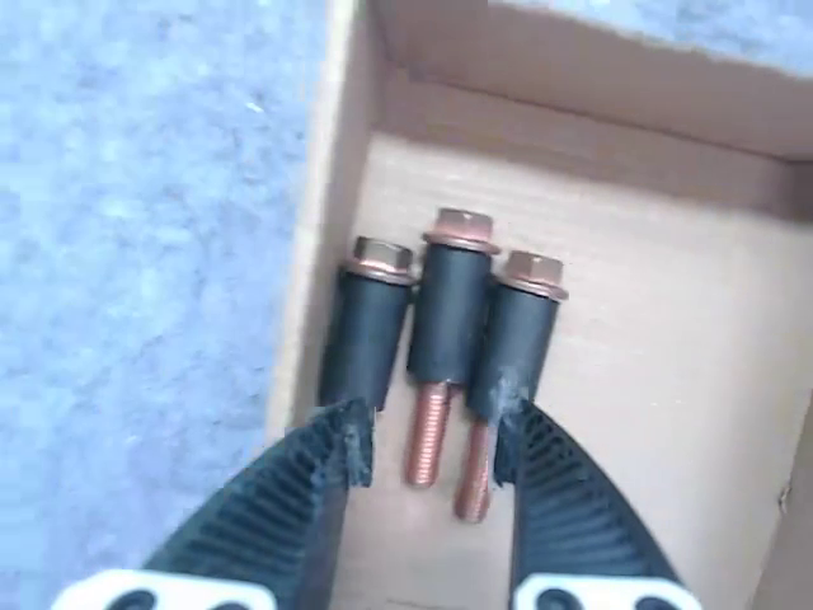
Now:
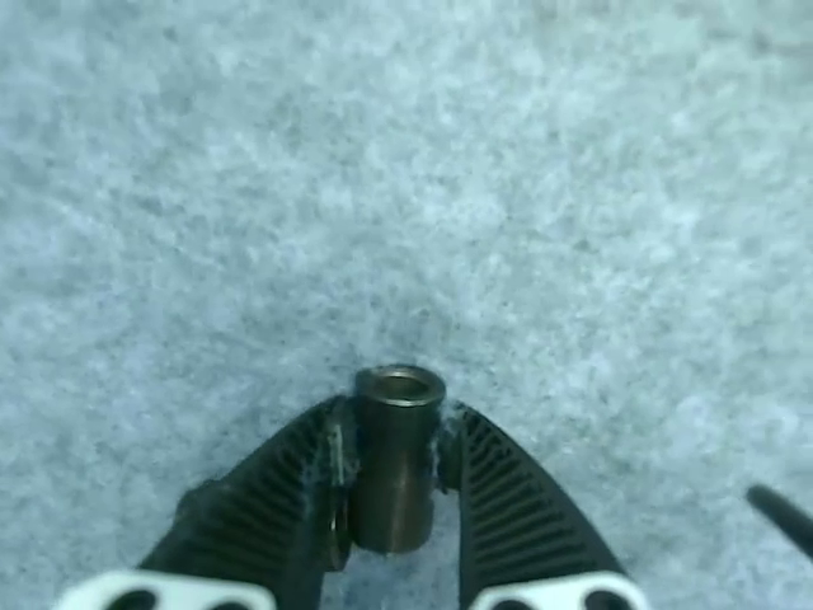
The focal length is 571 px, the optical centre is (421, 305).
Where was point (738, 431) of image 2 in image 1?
out of view
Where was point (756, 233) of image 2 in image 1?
out of view
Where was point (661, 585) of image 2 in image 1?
out of view
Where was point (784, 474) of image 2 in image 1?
out of view
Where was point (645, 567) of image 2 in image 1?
out of view
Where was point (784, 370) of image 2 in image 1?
out of view
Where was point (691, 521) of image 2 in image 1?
out of view
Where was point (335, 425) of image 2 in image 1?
on the gripper
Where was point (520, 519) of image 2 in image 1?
on the gripper
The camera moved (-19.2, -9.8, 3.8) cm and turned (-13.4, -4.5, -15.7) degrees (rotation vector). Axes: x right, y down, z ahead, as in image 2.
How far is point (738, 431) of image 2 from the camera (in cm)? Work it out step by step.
Same point in image 1: out of view, so can't triangulate
Depth by eye ≈ 11.8 cm
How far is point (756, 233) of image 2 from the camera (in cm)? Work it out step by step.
Same point in image 1: out of view, so can't triangulate
Depth by eye ≈ 10.6 cm
